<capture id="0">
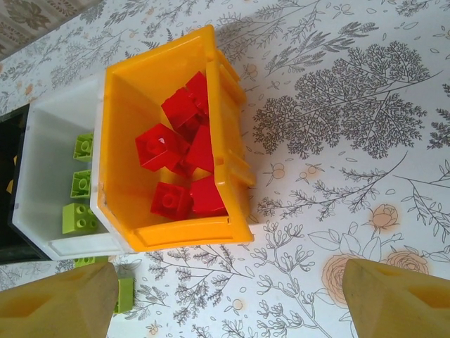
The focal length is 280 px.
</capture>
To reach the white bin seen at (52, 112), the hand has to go left.
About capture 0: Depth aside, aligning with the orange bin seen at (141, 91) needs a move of 4in left and 1in up.
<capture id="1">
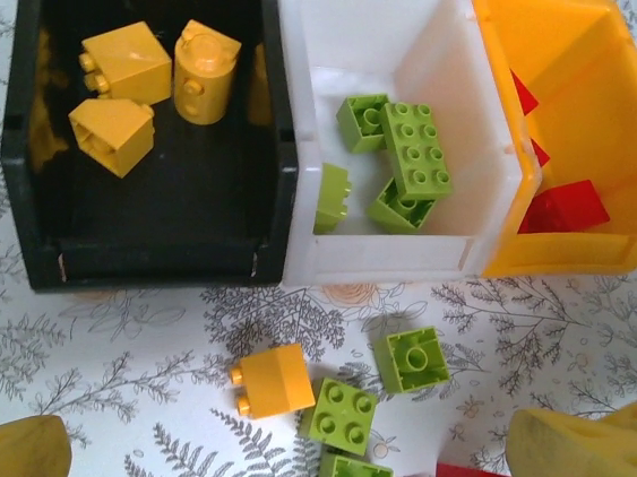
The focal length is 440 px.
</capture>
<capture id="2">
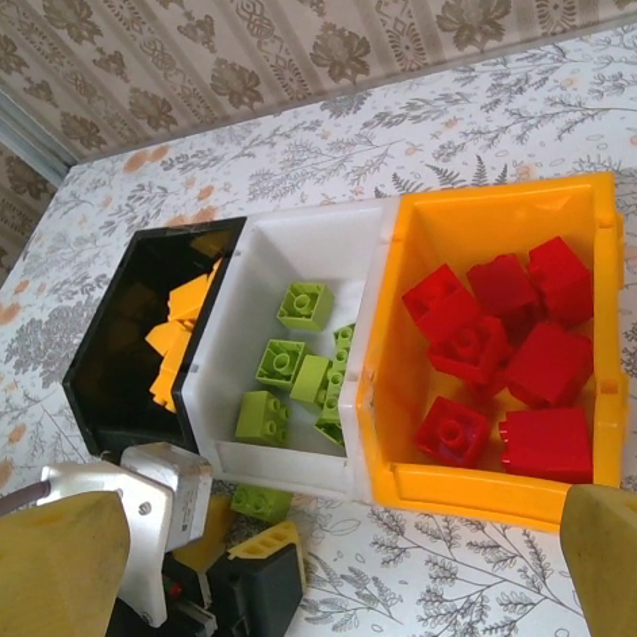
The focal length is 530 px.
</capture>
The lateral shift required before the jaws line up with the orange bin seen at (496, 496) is 3in right.
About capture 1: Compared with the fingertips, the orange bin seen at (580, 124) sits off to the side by 8in right.
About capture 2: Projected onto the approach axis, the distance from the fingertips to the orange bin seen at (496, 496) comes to 5in.
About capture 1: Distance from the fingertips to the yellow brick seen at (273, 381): 5in.
